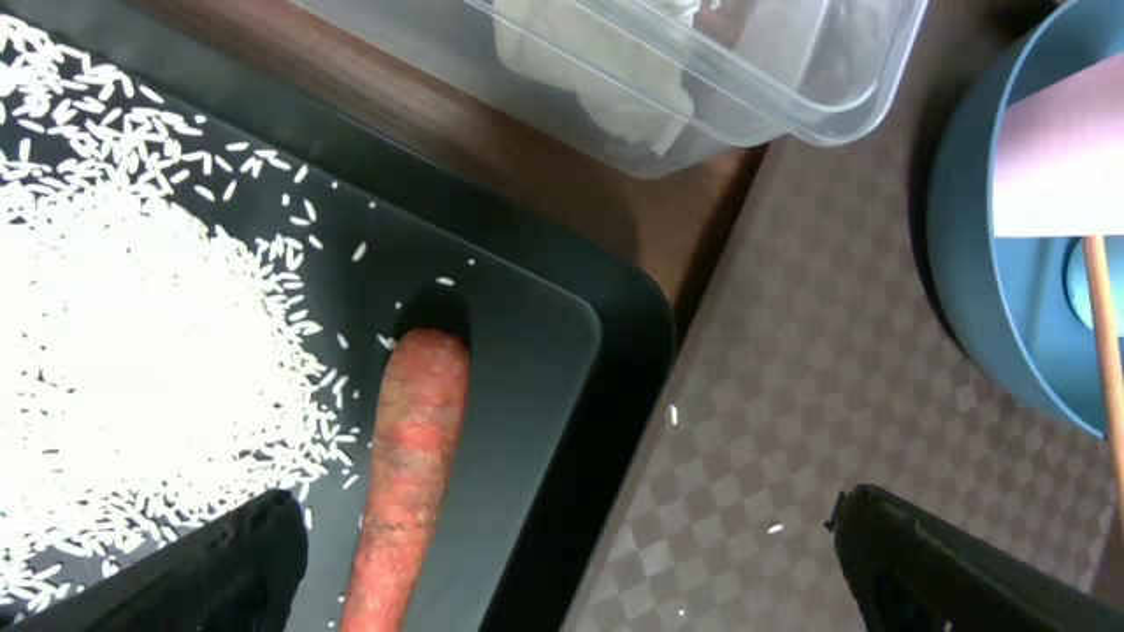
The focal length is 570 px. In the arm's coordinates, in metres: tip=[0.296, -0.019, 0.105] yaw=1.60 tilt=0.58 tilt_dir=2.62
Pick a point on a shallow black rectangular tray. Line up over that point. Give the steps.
Shallow black rectangular tray: pixel (525, 334)
Spot straight below the gripper: (468, 429)
Offset right in the picture ≈ 0.024 m
Offset up in the picture ≈ 0.030 m
Picture right, in the arm's axes = (cos(yaw), sin(yaw)) = (cos(1.60), sin(1.60)) = (-0.029, 1.000)
Picture up, in the arm's axes = (-sin(yaw), cos(yaw)) = (-1.000, -0.029)
Move = offset right * picture right + offset up * picture up = 0.024 * (-0.029, 1.000) + 0.030 * (-1.000, -0.029) = (-0.031, 0.023) m
Goal = tip + move = (0.296, -0.019) + (-0.031, 0.023) = (0.265, 0.004) m
Distance to move = sqrt((-0.031)^2 + 0.023^2) = 0.039 m
Lined up already (within 0.02 m)? 0.039 >= 0.02, so no
